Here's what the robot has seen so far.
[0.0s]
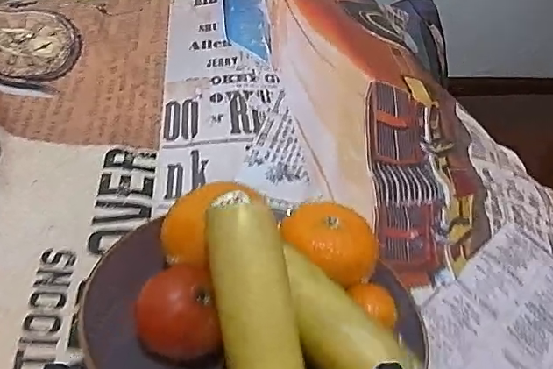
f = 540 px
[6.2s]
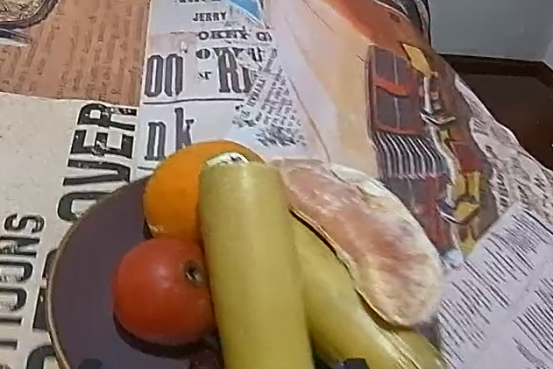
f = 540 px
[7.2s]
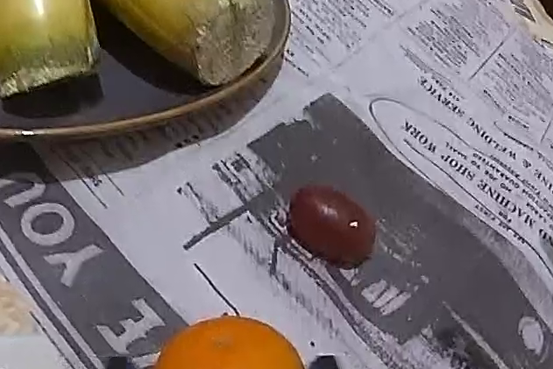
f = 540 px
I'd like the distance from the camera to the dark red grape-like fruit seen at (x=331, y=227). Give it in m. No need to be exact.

Approx. 0.16 metres.

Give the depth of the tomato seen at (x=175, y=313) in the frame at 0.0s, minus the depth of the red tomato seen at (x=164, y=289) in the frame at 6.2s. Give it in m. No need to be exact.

0.04 metres.

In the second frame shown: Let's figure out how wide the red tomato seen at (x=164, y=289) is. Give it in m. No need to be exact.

Approx. 0.04 metres.

